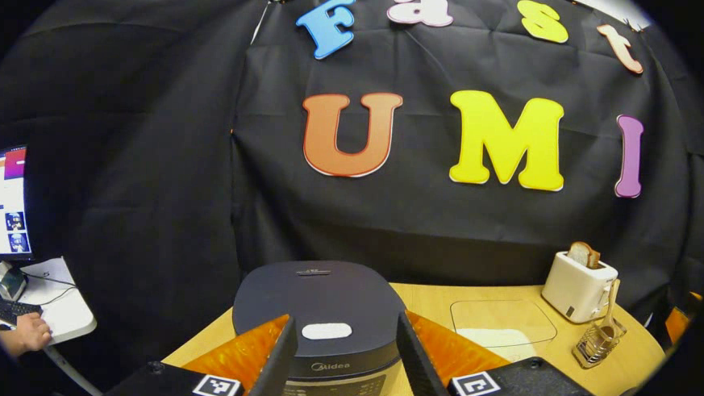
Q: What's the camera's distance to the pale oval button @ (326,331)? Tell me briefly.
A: The camera is 21.4 centimeters from the pale oval button @ (326,331).
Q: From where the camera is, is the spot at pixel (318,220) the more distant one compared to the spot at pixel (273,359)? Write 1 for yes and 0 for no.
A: 1
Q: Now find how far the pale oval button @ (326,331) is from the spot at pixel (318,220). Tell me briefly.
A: ~50.9 centimeters
